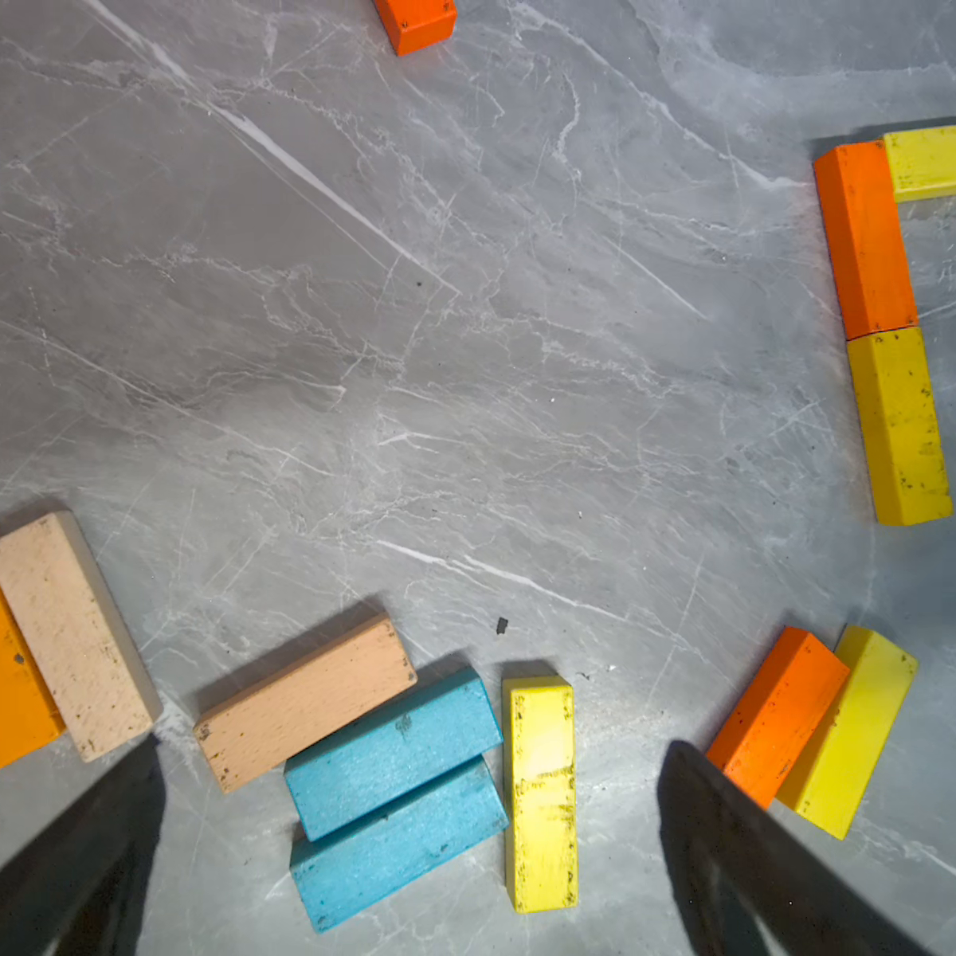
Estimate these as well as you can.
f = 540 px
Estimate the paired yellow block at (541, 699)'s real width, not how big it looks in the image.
31 millimeters
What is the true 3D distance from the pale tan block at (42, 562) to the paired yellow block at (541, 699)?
210 millimeters
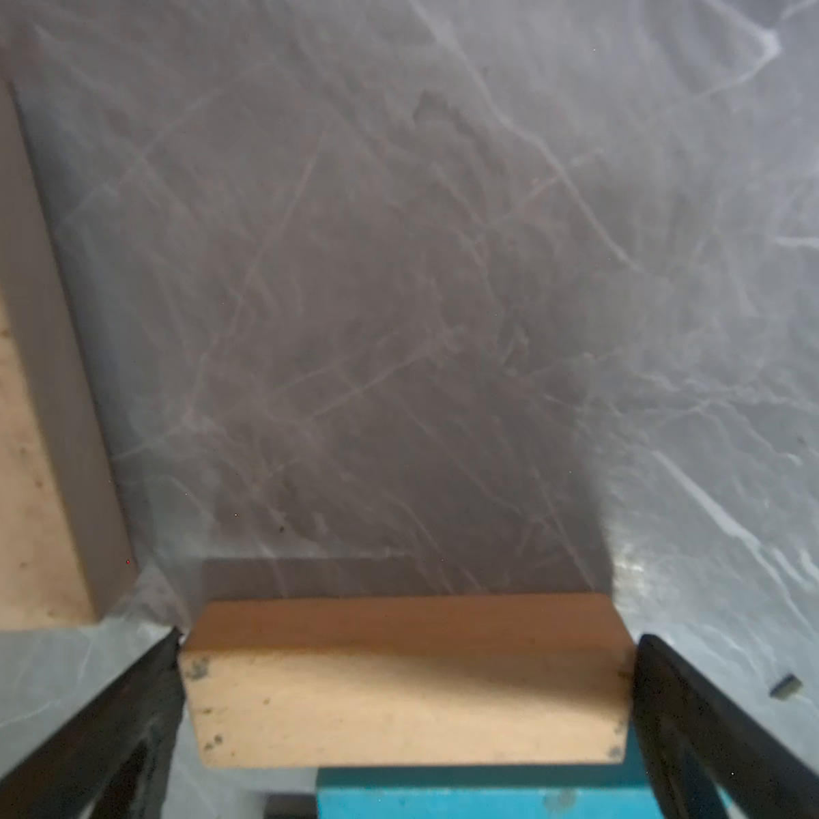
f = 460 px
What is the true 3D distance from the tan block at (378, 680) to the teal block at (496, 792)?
38 millimeters
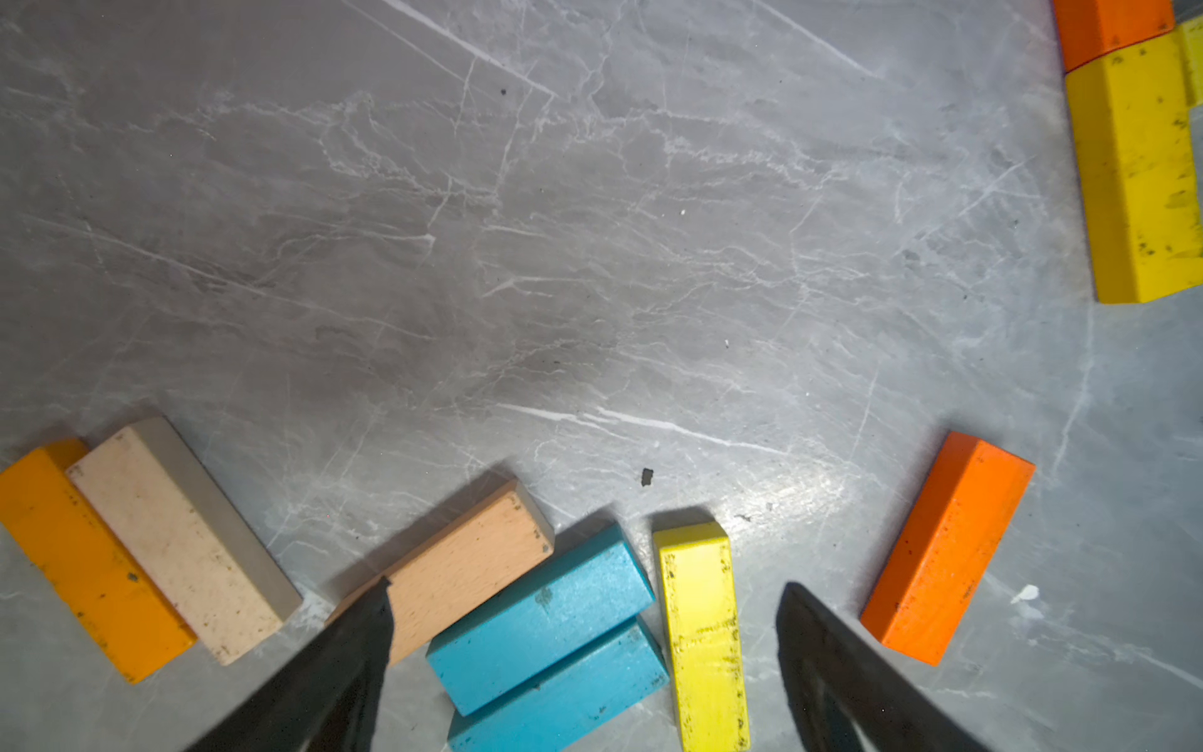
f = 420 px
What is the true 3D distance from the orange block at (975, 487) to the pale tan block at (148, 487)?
319 millimeters
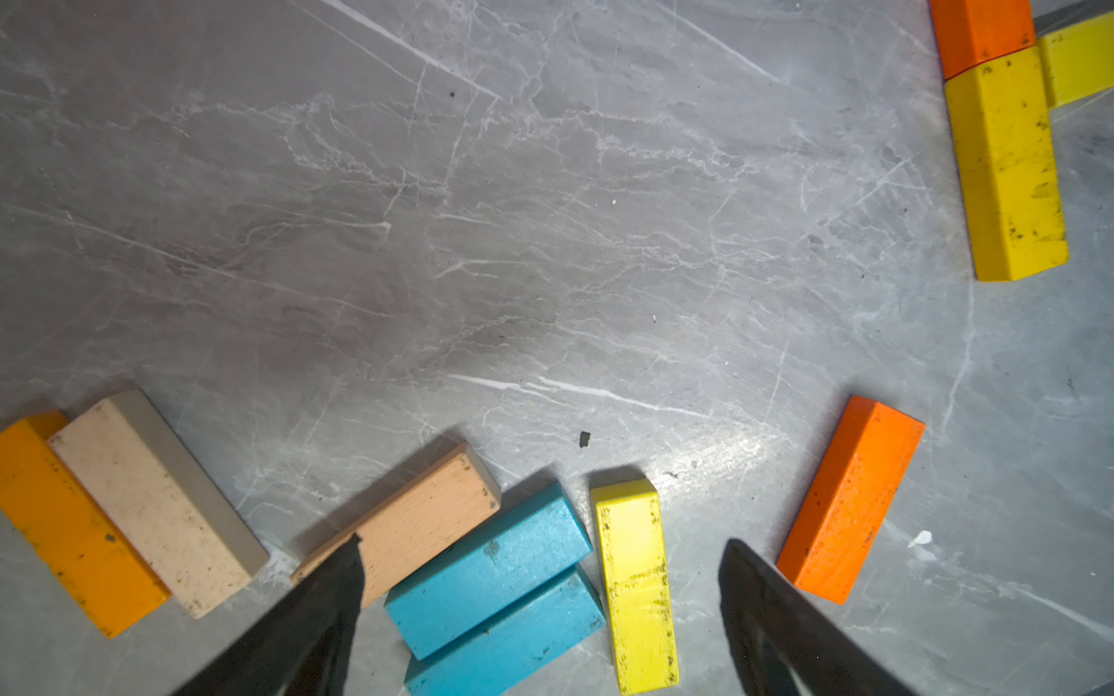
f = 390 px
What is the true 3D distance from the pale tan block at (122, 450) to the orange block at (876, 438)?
321 millimeters
